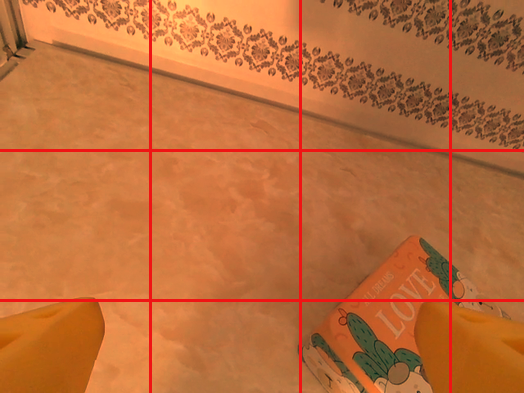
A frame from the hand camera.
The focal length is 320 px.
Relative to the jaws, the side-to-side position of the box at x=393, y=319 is 117 mm to the right.
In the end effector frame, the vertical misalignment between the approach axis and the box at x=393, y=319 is 144 mm down.
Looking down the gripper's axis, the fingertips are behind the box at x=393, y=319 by 135 mm.
